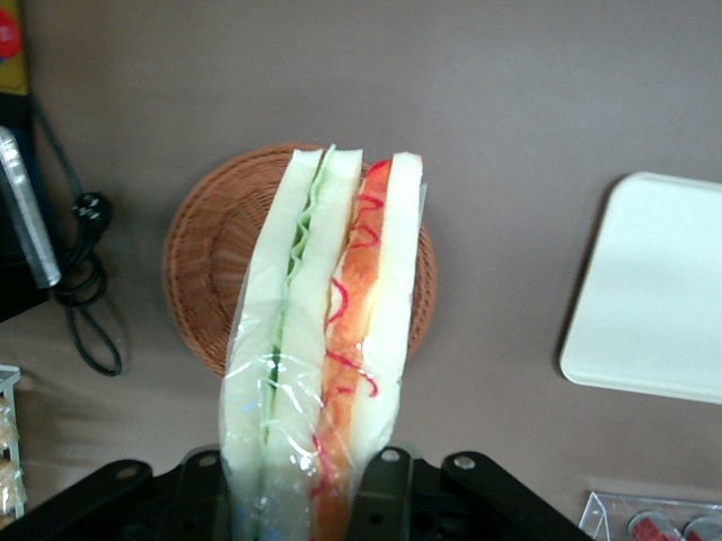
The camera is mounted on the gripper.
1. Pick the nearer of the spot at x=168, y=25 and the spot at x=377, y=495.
the spot at x=377, y=495
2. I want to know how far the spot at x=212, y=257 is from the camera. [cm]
50.4 centimetres
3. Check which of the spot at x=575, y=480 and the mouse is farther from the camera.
no mouse in this image
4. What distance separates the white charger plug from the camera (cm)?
not in this picture
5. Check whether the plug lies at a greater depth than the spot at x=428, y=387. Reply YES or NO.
NO
